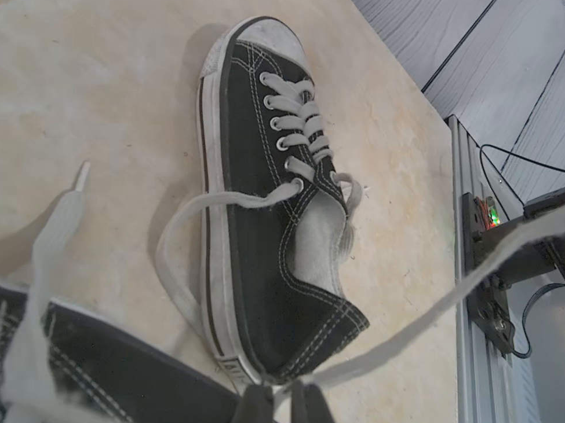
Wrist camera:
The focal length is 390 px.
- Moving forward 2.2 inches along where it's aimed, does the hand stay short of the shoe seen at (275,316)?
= Yes
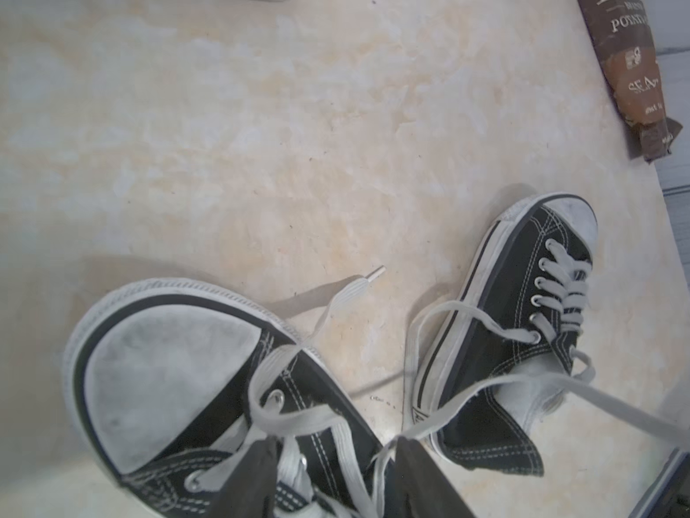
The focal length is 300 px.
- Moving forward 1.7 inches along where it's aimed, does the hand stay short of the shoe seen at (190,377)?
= No
